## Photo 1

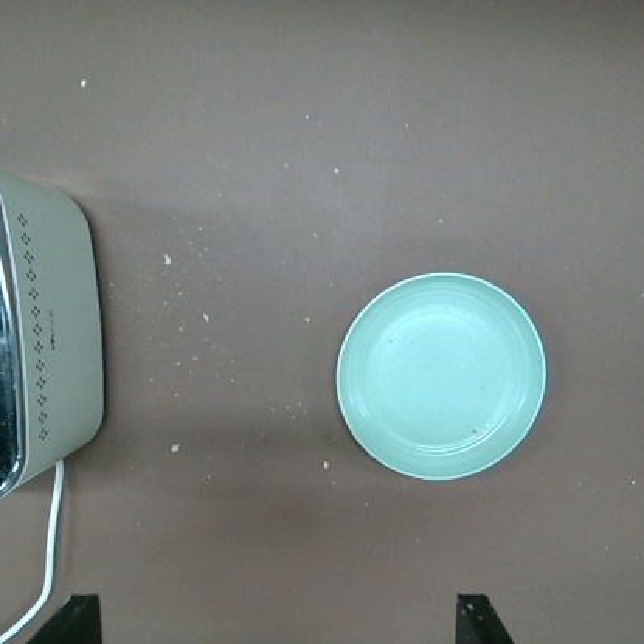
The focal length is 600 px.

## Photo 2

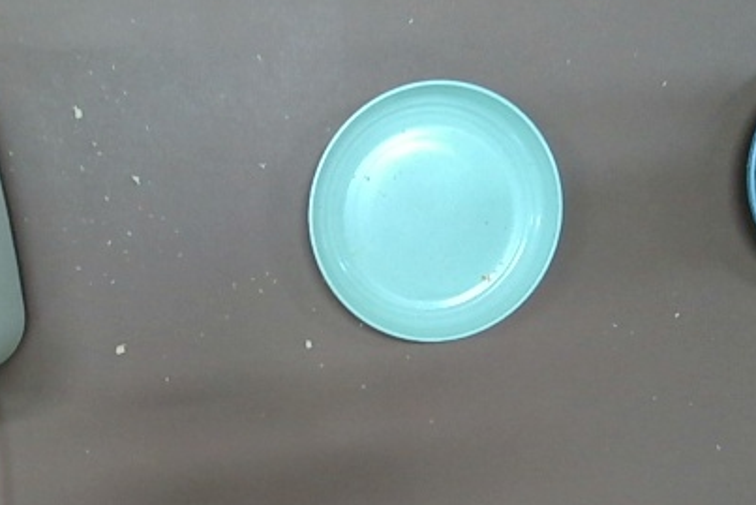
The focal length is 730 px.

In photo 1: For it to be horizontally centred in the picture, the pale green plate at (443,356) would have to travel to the left.
